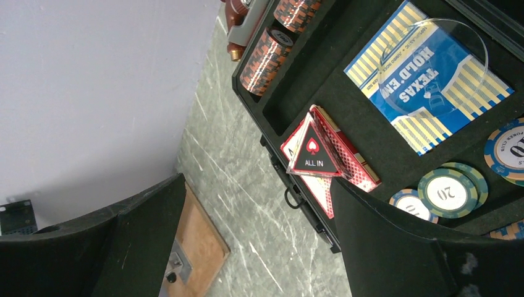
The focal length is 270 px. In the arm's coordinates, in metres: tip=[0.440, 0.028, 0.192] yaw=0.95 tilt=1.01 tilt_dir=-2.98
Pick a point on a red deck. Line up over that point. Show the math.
Red deck: at (346, 158)
Going straight down, the gripper lands at: (367, 147)
Gap right in the picture ≈ -0.013 m
Gap up in the picture ≈ -0.011 m
Picture right, in the arm's axes = (cos(yaw), sin(yaw)) = (cos(0.95), sin(0.95)) = (0.582, 0.813)
Picture up, in the arm's axes = (-sin(yaw), cos(yaw)) = (-0.813, 0.582)
Move = gap right · picture right + gap up · picture up = -0.013 · (0.582, 0.813) + (-0.011) · (-0.813, 0.582) = (0.001, -0.017) m
Target = tip + move = (0.440, 0.028) + (0.001, -0.017) = (0.441, 0.011) m
Distance to move = √(0.001² + (-0.017)²) = 0.017 m
Already lined up (within 0.02 m)? 0.017 < 0.02, so yes
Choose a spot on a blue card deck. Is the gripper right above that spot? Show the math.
Blue card deck: at (426, 93)
Going straight down, the gripper lands at: (367, 147)
Gap right in the picture ≈ 0.045 m
Gap up in the picture ≈ 0.047 m
Picture right, in the arm's axes = (cos(yaw), sin(yaw)) = (cos(0.95), sin(0.95)) = (0.582, 0.813)
Picture up, in the arm's axes = (-sin(yaw), cos(yaw)) = (-0.813, 0.582)
Move = gap right · picture right + gap up · picture up = 0.045 · (0.582, 0.813) + 0.047 · (-0.813, 0.582) = (-0.012, 0.064) m
Target = tip + move = (0.440, 0.028) + (-0.012, 0.064) = (0.428, 0.092) m
Distance to move = √((-0.012)² + 0.064²) = 0.065 m
Lined up (within 0.02 m)? 0.065 ≥ 0.02, so no
